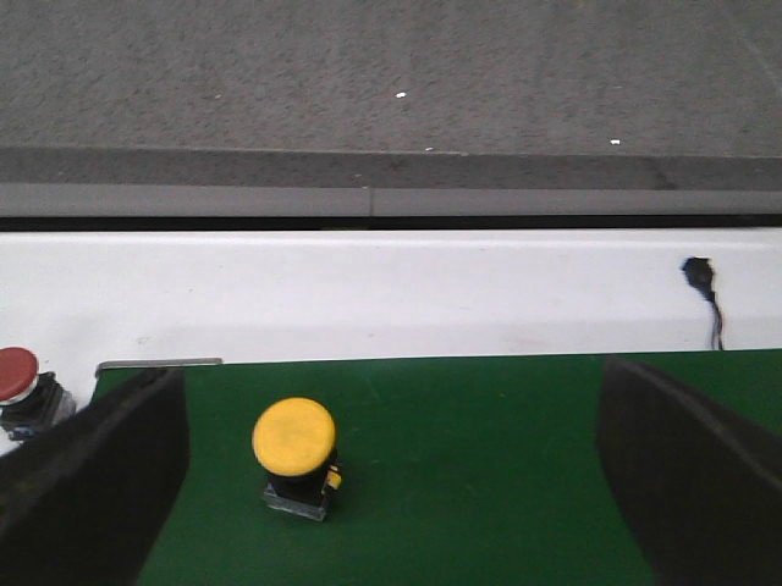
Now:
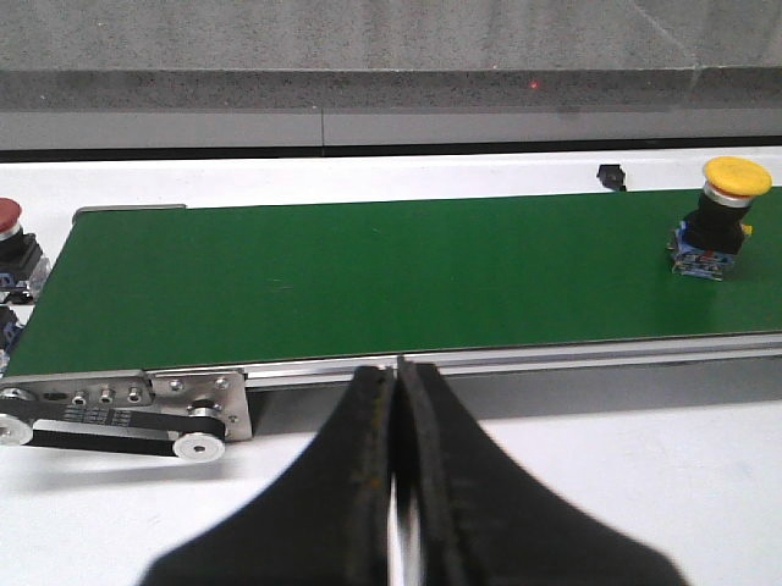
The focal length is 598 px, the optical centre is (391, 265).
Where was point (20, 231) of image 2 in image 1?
[38, 383]
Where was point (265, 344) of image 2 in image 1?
out of view
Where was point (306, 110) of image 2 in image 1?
[355, 188]
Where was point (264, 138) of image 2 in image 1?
[307, 210]
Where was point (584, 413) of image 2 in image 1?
out of view
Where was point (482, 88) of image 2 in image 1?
[560, 172]
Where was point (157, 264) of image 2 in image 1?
[193, 455]
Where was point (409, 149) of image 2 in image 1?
[469, 222]
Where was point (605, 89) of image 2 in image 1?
[706, 175]
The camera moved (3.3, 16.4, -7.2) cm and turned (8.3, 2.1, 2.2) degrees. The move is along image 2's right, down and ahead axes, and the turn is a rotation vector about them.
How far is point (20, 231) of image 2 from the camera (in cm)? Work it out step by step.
In image 1: (38, 383)
Lens distortion: small
Without the rotation = (38, 383) rotated by (-8.3, -2.1, -2.2) degrees = (-1, 495)
Shift in y = 495 - 231 = 264 px
Pixels from centre = 495 - 265 = 230 px
Depth = (focal length * move down - pixels from centre * move ahead) / shift = (598 * 16.4 - 230 * (-7.2)) / 264 = (9807.2 - (-1656)) / 264 = 11463.2 / 264 = 43.4 cm
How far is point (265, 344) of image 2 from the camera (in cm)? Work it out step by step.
In image 1: out of view, so can't triangulate
Depth ≈ 34.8 cm
